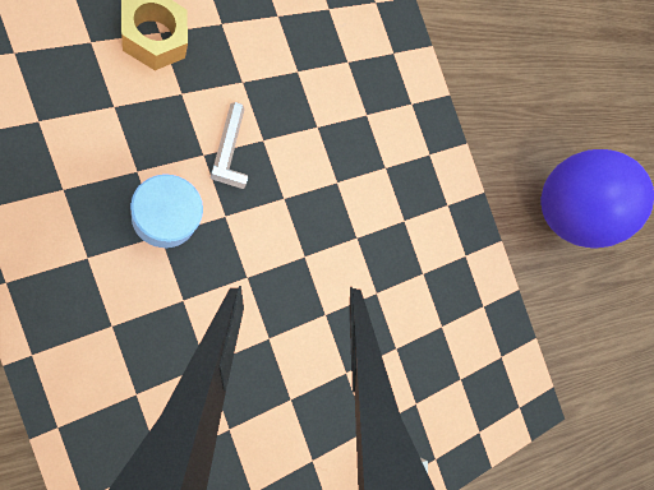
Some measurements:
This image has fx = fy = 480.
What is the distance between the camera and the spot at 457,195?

Roughly 32.6 centimetres

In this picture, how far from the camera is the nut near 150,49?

Roughly 24.6 centimetres

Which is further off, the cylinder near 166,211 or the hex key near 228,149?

The hex key

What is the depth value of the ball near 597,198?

Roughly 29.9 centimetres

